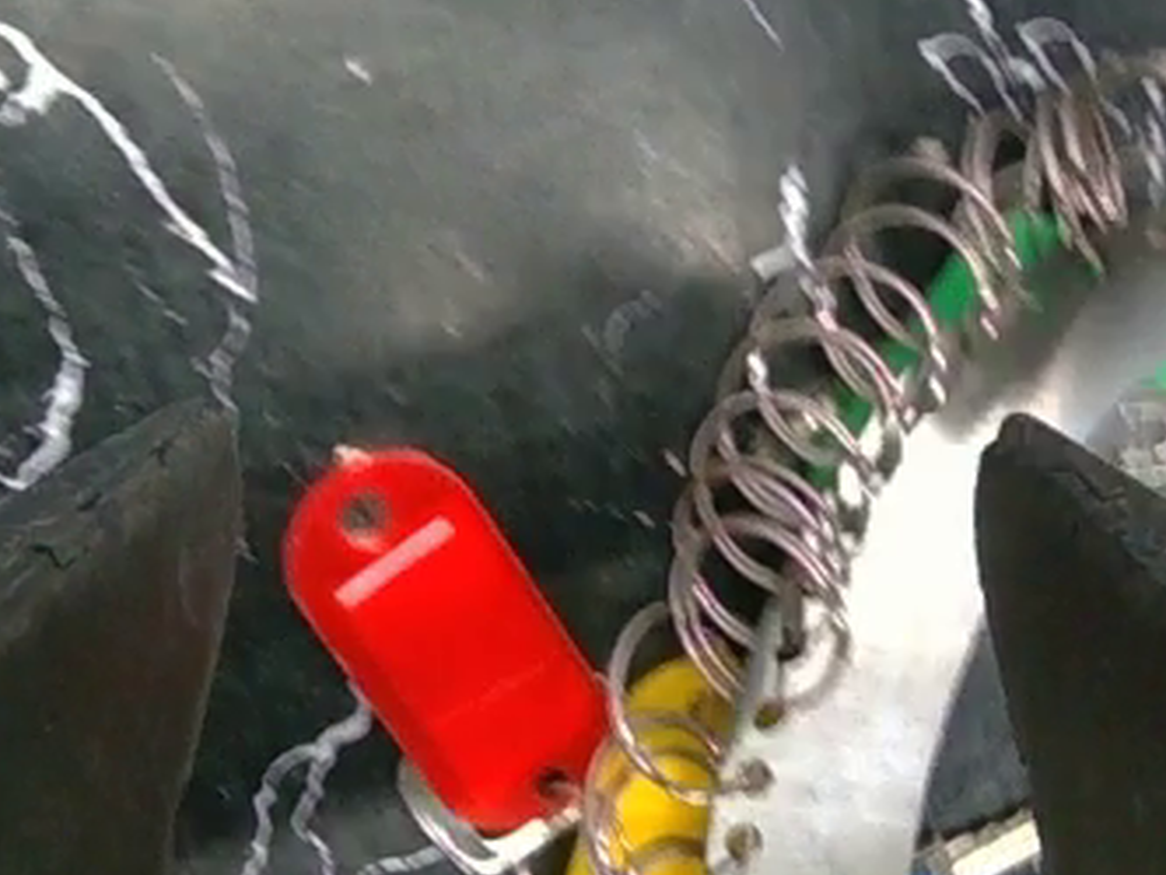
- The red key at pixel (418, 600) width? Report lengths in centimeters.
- About 2.2 centimeters.
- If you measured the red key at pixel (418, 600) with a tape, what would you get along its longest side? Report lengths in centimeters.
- About 4.7 centimeters.
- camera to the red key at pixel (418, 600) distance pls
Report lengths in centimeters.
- About 16.5 centimeters.
